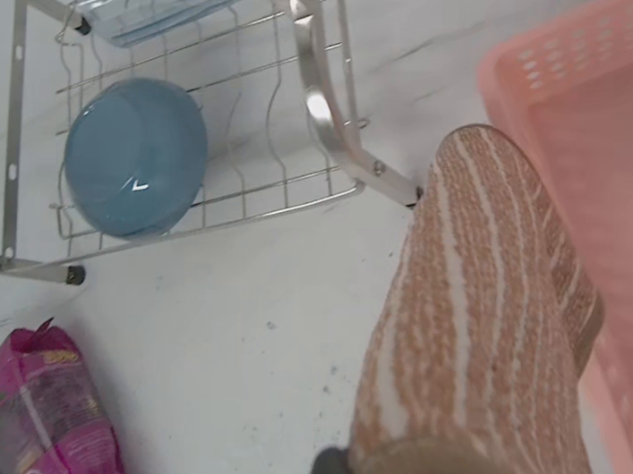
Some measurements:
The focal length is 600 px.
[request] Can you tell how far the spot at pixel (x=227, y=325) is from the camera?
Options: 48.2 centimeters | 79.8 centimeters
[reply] 48.2 centimeters
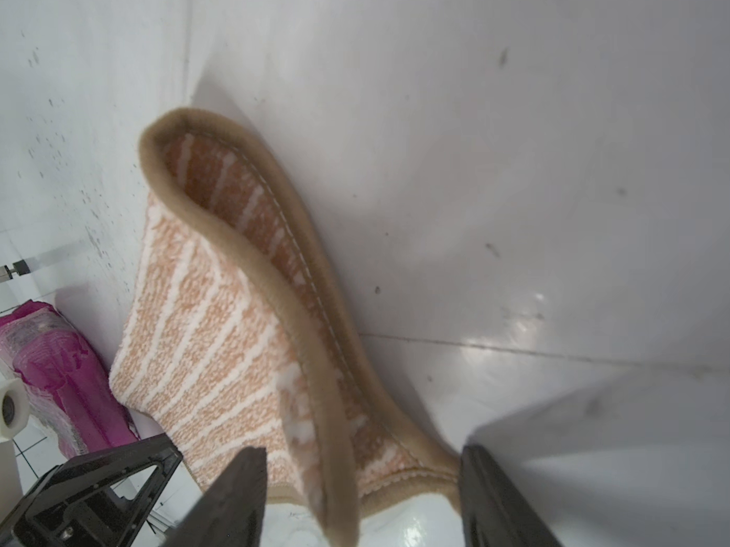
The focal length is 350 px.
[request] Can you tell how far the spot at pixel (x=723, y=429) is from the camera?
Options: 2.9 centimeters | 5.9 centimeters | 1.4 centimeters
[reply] 5.9 centimeters
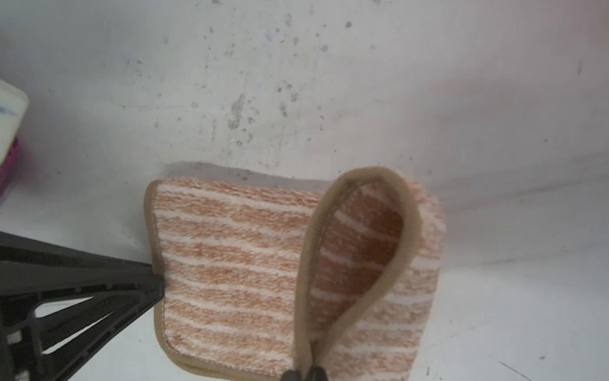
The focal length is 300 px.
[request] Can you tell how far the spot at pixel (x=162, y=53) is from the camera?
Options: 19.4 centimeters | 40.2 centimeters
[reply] 19.4 centimeters
